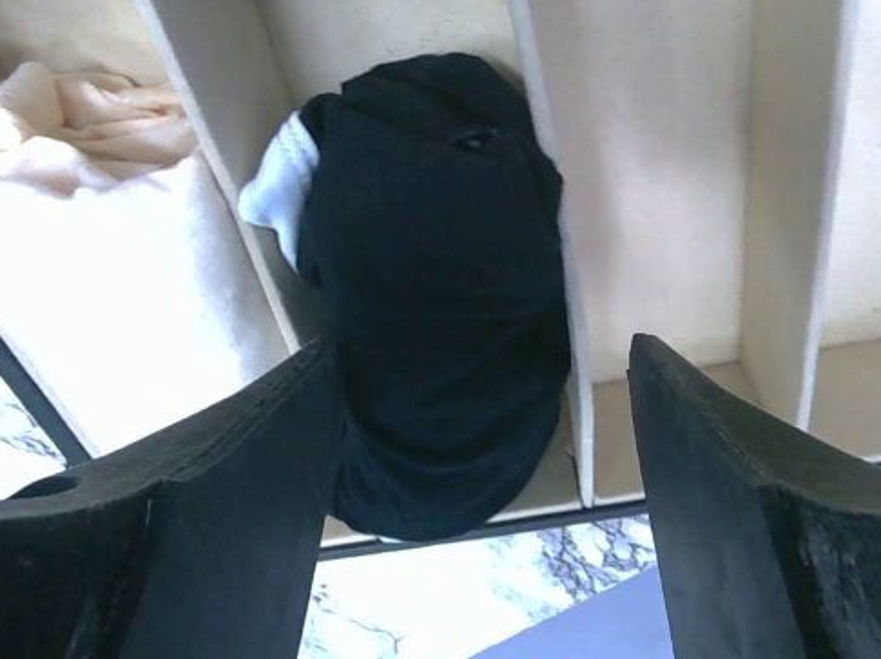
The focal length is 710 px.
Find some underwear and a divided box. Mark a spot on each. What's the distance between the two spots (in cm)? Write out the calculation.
Underwear: at (432, 274), depth ~ 13.8 cm
Divided box: at (695, 145), depth ~ 18.4 cm
Gap across the image ~ 7.0 cm
Depth gap = 18.4 - 13.8 = 4.6 cm
Total distance = sqrt(gap across the image**2 + depth gap**2) = sqrt(7.0**2 + 4.6**2) = 8.4 cm
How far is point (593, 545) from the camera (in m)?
0.289
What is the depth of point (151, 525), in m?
0.070
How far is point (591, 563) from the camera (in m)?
0.295
